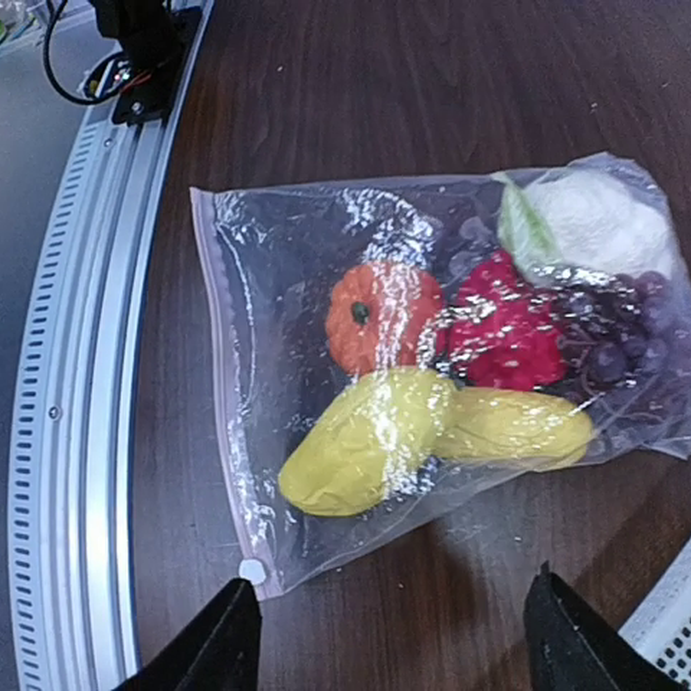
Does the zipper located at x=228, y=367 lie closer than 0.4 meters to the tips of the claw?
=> Yes.
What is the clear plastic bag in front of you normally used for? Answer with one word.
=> Storage
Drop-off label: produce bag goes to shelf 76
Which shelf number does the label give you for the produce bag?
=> The label says the produce bag goes to shelf 76.
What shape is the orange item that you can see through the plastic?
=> Round with a ribbed, scalloped edge
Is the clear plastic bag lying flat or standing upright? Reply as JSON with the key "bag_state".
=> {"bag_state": "lying flat"}
